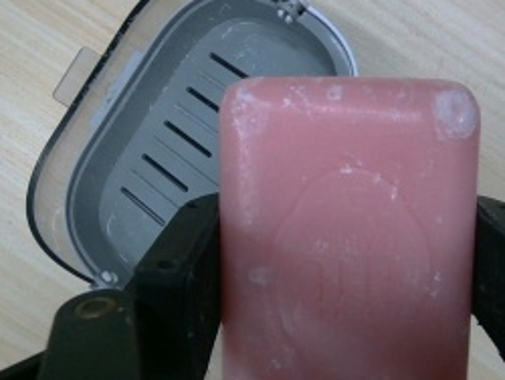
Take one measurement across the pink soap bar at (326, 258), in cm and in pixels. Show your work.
Real span: about 4.9 cm
Opposite edges: (223, 258), (471, 258)
Span in the image = 471 - 223 = 248 px
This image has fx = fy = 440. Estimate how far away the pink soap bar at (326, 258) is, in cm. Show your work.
Depth = focal length * real span / span in the image = 440 * 4.9 / 248 = 8.7 cm
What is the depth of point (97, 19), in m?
0.204
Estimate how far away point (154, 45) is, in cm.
17.2
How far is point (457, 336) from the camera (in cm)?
8.6
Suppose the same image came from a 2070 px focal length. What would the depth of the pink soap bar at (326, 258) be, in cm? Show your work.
Depth = focal length * real span / span in the image = 2070 * 4.9 / 248 = 40.9 cm
